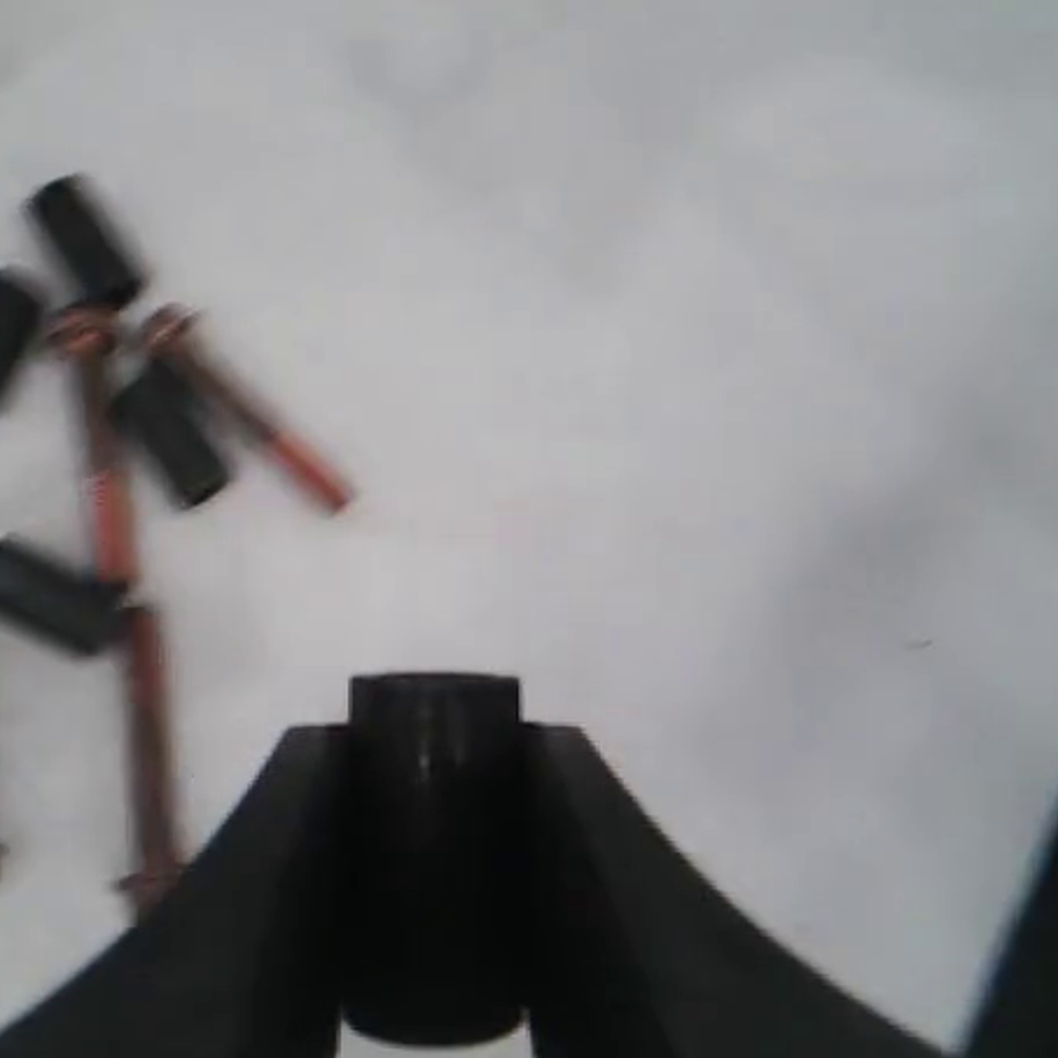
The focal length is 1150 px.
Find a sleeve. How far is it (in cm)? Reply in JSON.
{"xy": [437, 893], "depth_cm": 10.2}
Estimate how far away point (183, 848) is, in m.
0.273
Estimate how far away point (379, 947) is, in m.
0.102
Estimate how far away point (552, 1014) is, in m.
0.098
